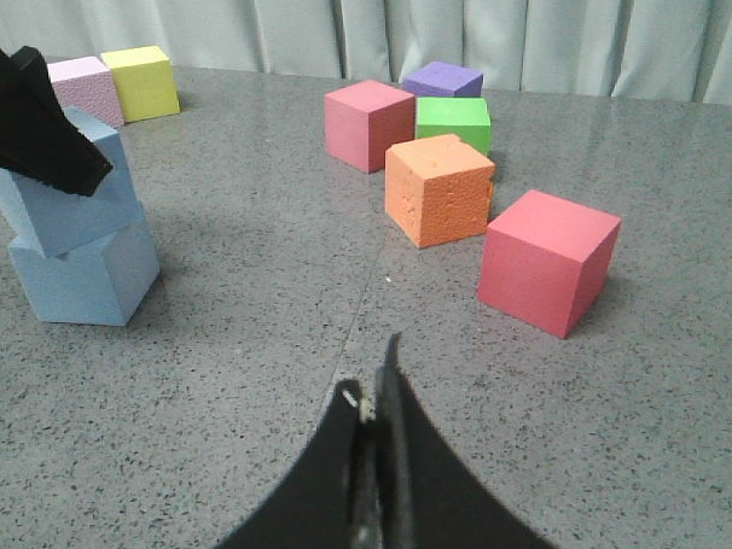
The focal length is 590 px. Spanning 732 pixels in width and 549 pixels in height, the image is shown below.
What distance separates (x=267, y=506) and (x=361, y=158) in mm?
492

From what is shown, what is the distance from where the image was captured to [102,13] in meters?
0.79

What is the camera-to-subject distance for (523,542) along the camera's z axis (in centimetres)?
6.5

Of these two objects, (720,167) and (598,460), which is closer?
(598,460)

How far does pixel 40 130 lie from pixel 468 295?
10.68 inches

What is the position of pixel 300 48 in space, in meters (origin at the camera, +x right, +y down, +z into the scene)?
(-0.083, -0.285, 0.747)

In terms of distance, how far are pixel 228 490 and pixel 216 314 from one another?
0.13 metres

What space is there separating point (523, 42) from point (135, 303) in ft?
1.75

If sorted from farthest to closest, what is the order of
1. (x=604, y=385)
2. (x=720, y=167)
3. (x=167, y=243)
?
(x=720, y=167) → (x=167, y=243) → (x=604, y=385)

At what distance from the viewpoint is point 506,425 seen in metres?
0.32

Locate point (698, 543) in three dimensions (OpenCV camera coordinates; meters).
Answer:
(0.148, 0.119, 0.269)

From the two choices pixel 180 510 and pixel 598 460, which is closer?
pixel 180 510

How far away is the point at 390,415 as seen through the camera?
0.315 ft

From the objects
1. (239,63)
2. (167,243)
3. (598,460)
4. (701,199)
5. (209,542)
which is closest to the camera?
(209,542)

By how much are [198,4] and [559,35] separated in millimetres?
443

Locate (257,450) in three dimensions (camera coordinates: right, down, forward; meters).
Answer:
(-0.056, 0.091, 0.309)

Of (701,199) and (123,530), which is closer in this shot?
(123,530)

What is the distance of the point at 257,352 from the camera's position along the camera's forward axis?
0.36 metres

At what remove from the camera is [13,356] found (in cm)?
36.4

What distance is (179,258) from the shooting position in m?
0.44

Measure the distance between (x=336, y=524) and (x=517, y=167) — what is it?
532 mm

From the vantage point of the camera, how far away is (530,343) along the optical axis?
14.59 inches

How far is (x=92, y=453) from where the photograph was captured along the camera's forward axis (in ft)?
1.01
